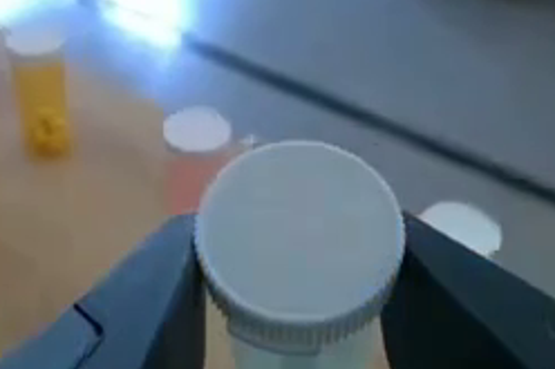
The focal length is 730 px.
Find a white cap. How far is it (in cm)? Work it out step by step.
Pixel: (298, 238)
Edge pixels: (257, 148), (344, 334)
Size in the image = √((344 − 257)² + (334 − 148)²) = 205 px
True size ≈ 2.7 cm
Distance from the camera = focal length × true size / size in the image = 730 × 2.7 / 205 = 9.6 cm
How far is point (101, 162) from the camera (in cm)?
35.7
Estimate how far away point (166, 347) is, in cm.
7.1
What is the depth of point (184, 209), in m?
0.300
